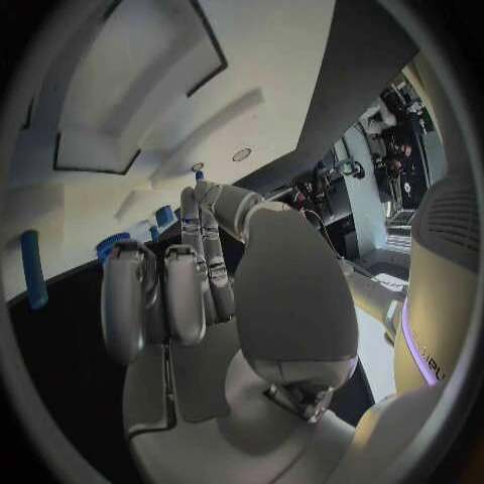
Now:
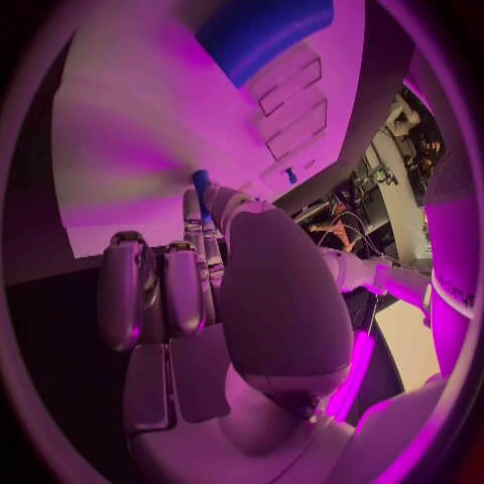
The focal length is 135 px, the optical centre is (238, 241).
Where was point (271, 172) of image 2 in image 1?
[164, 177]
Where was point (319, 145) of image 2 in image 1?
[254, 124]
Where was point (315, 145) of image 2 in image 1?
[243, 123]
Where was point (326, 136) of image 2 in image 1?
[268, 108]
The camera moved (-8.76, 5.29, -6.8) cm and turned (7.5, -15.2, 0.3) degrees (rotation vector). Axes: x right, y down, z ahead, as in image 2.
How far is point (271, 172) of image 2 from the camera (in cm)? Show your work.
Match in image 1: (164, 177)
Lens distortion: too large to triangulate
Depth by eye ≈ 19.4 cm
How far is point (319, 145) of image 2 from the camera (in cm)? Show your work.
Match in image 1: (254, 124)
Lens distortion: too large to triangulate
Depth by eye ≈ 17.4 cm
